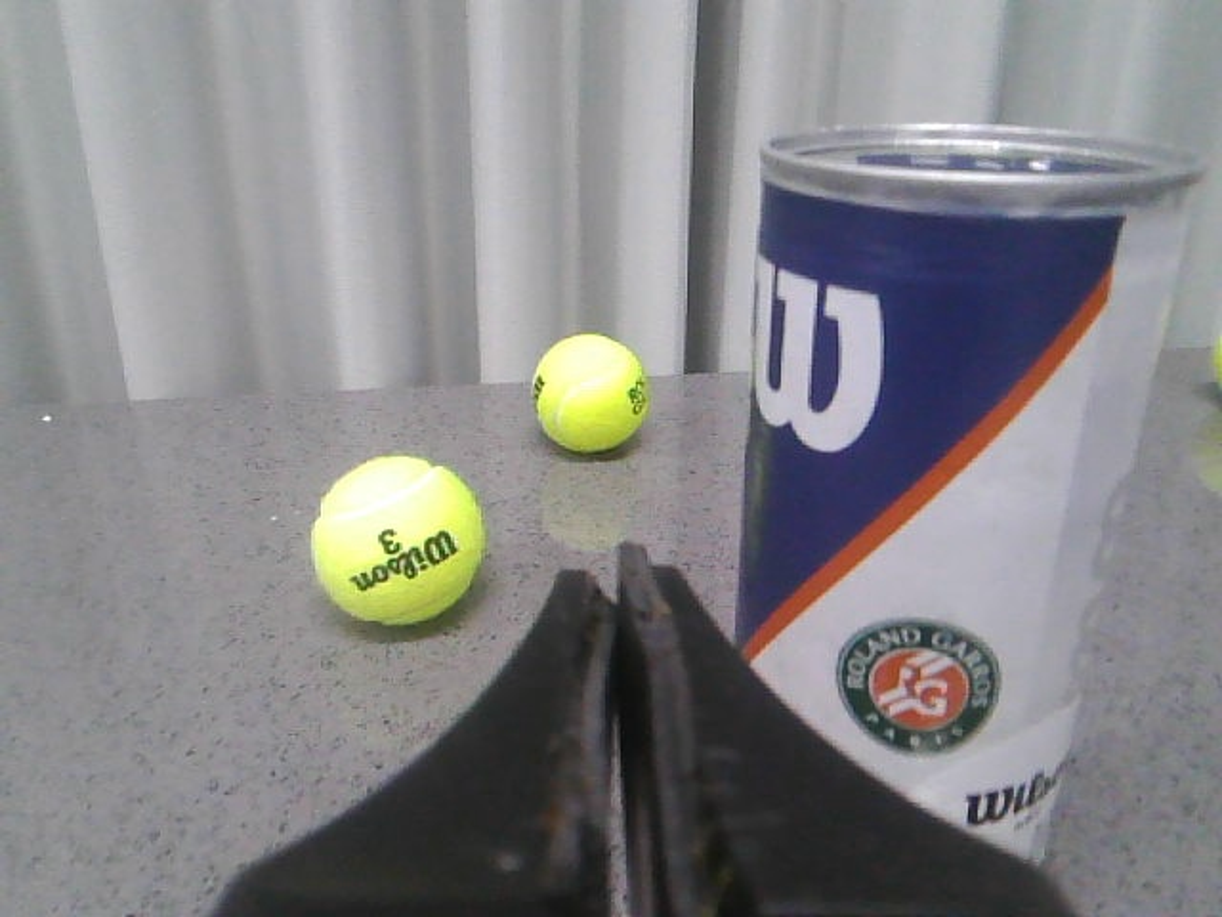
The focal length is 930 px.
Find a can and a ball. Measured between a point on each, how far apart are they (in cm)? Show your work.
Can: pixel (965, 281), depth ≈ 14.4 cm
Ball: pixel (396, 535), depth ≈ 35.3 cm
Offset in the image plane ≈ 15.1 cm
Depth offset = 35.3 - 14.4 = 20.9 cm
Total distance = √(offset in the image plane² + depth offset²) = √(15.1² + 20.9²) = 25.8 cm
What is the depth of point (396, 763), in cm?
31.2
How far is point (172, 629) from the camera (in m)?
0.381
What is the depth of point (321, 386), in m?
0.642
